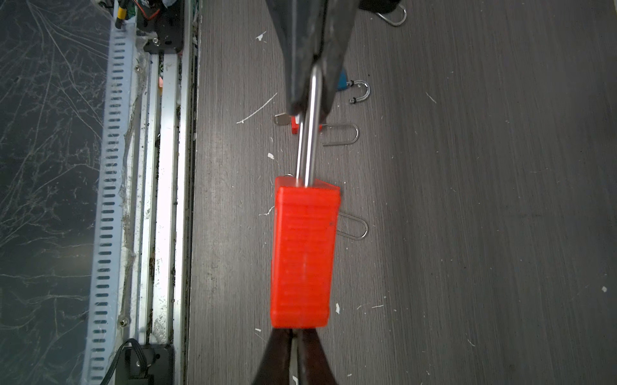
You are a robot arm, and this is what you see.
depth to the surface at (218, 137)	0.337 meters.
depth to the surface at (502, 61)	0.355 meters.
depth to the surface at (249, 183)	0.328 meters.
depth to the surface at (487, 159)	0.334 meters.
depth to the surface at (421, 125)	0.340 meters.
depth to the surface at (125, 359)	0.288 meters.
